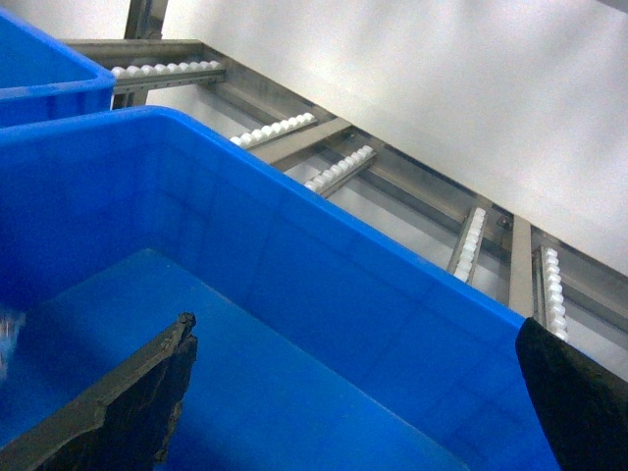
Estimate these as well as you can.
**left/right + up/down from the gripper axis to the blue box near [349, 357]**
15 millimetres right, 206 millimetres down.

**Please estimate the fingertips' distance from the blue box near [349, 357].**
~276 millimetres.

